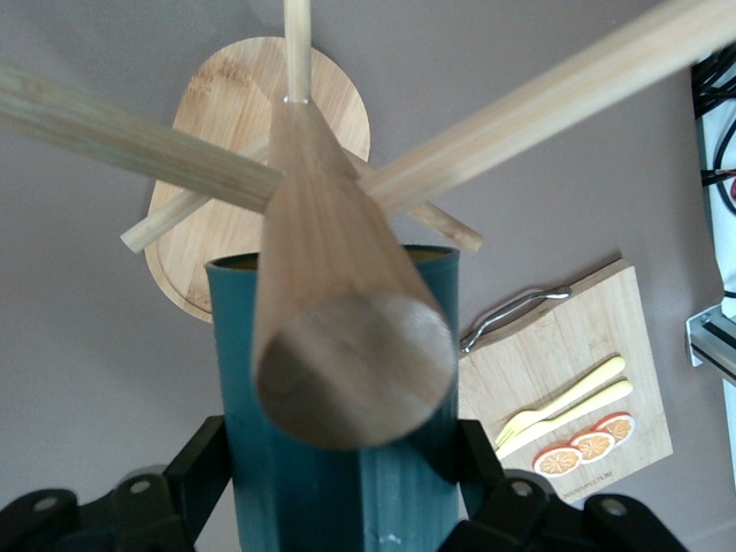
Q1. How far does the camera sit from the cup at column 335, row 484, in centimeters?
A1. 10.6 cm

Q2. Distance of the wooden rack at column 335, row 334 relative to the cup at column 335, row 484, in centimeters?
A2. 7.0 cm

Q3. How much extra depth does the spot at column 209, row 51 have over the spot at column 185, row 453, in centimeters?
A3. 15.4 cm

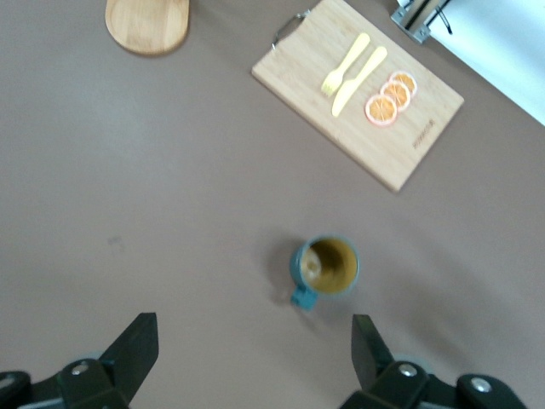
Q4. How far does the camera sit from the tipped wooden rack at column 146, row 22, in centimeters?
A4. 56.8 cm

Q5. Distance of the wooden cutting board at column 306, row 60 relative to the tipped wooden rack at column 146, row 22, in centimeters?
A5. 28.6 cm

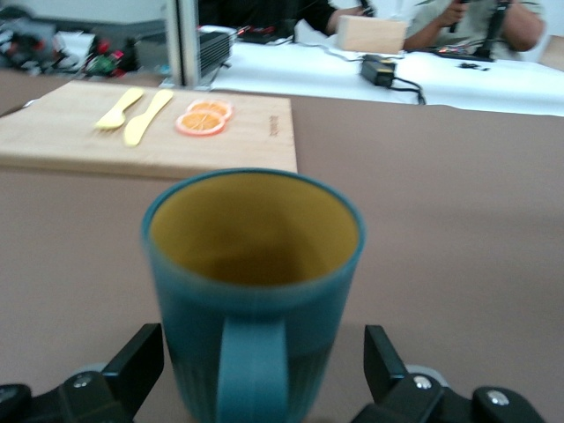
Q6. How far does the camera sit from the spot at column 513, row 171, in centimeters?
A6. 41.5 cm

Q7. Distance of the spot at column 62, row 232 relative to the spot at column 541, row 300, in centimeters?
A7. 35.2 cm

